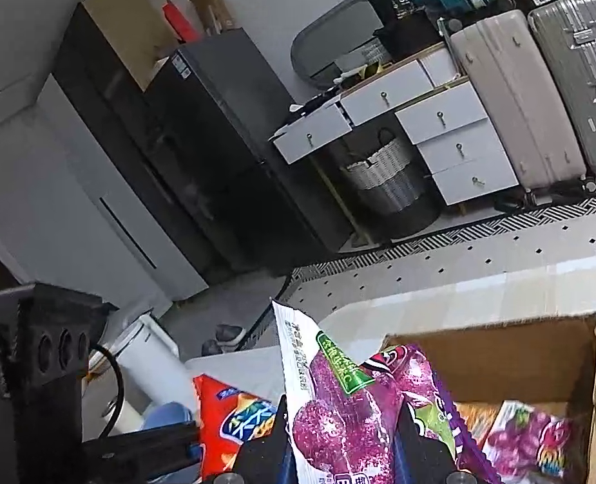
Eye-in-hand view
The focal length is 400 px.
Going by depth from the camera, is the surface at (518, 250) the nearer one relative to the surface at (488, 371)? True or false? -> false
Can you tell how far the surface at (245, 45) is from the camera in meters? -> It's roughly 2.07 meters from the lens.
How far is the surface at (379, 389) from where the picture was taken in meters? -> Approximately 0.11 meters.
Tell me how far into the scene the surface at (567, 98) sits, measured from the camera. [meters] -> Looks like 1.13 meters.
How far from the camera would you say the surface at (32, 195) is in meters? -> 2.90 meters, roughly.
The surface at (326, 274) is how far from the camera in meters? -> 2.07 meters.
